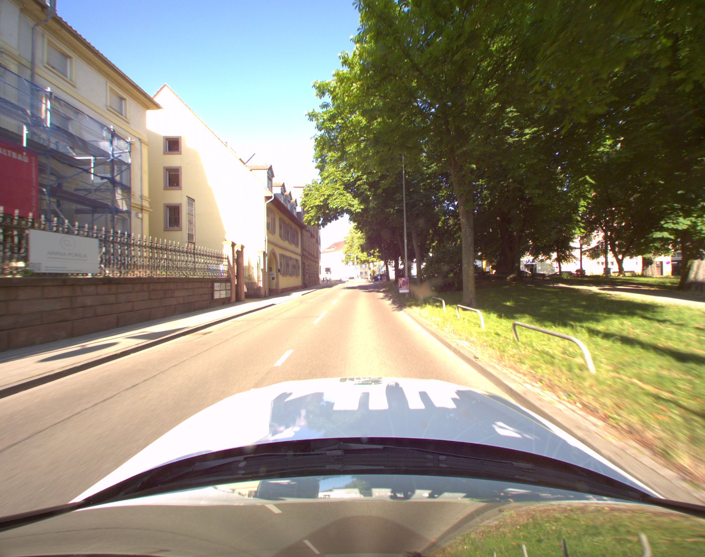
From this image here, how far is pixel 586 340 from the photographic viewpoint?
482 centimetres

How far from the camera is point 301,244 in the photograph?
33597mm

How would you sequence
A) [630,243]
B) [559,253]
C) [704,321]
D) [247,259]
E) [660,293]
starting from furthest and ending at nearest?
[559,253] > [630,243] > [247,259] > [660,293] > [704,321]

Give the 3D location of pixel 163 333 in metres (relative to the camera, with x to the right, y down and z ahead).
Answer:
(-5.30, 1.53, 7.21)

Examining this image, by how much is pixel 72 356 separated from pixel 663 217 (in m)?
19.2

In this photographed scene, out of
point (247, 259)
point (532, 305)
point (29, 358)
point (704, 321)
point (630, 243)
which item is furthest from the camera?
point (630, 243)

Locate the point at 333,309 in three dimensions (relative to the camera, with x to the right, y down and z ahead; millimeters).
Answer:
(-1063, 1432, 11910)

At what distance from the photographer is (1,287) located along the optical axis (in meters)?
5.33

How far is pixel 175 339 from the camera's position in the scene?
23.3 feet

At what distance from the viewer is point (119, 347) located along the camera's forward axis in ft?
19.2

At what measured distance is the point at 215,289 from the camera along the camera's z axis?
1337 centimetres

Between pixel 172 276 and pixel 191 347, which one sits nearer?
pixel 191 347

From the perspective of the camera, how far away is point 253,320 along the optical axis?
31.7 feet

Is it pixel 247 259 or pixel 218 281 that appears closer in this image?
pixel 218 281

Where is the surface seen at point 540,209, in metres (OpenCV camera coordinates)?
(14.05, -5.14, 20.20)

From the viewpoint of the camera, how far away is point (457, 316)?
25.2 feet

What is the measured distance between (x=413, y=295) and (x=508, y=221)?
1209cm

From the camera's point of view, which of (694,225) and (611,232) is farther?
(611,232)

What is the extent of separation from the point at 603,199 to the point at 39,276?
125 ft

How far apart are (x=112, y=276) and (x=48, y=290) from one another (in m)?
1.78

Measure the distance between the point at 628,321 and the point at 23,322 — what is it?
13678 mm

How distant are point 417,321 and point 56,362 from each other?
8.24 metres

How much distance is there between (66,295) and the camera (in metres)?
6.53
